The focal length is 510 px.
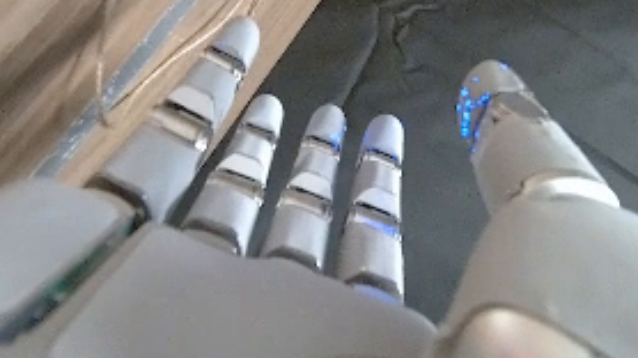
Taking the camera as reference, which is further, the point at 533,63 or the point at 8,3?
the point at 533,63

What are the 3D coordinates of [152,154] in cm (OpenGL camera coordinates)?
(-3.4, 0.5, -10.5)

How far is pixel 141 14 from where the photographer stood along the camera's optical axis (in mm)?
211

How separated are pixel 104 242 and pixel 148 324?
0.052 feet

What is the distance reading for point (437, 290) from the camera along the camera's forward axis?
1.642 feet

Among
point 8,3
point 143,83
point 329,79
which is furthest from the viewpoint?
point 329,79

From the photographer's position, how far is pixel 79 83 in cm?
19.9

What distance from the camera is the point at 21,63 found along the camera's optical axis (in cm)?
16.1

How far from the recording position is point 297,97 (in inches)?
20.11

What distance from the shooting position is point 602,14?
57.8 cm

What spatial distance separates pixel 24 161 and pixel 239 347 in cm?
17.0

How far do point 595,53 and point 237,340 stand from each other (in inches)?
24.29

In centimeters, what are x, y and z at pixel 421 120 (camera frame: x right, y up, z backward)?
(10.6, 5.8, -52.4)

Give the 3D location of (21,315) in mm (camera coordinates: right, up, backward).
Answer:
(-34, -14, -59)

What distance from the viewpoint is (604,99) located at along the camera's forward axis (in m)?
0.559

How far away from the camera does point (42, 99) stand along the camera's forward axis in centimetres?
18.3

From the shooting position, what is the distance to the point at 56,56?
0.175 m

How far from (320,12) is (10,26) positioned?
41.7 cm

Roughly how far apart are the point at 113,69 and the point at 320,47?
0.331 metres

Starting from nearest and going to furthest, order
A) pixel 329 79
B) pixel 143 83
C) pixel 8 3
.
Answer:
pixel 8 3
pixel 143 83
pixel 329 79
